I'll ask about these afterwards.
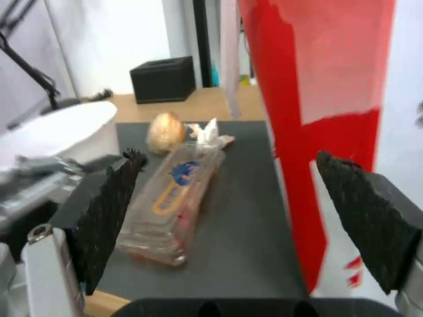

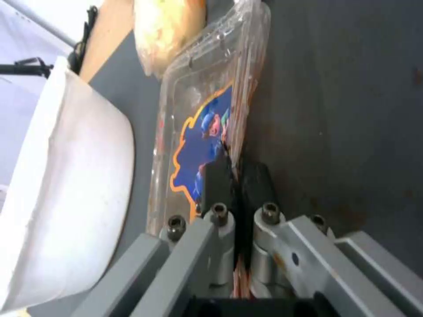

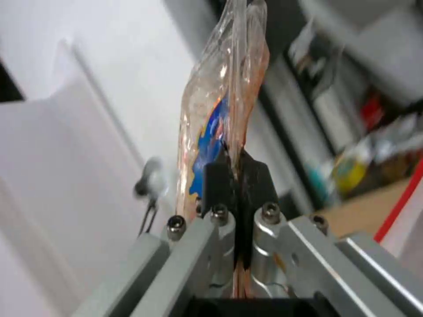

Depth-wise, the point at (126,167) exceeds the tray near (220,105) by 37.5 inches.
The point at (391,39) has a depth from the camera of 84.1 inches.
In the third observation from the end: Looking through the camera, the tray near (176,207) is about 12.4 inches away.
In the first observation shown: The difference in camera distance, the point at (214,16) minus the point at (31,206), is 32.5 inches.
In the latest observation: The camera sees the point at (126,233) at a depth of 41.3 inches.
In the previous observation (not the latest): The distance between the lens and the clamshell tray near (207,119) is 6.6 inches.
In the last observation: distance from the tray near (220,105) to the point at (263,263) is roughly 3.6 inches
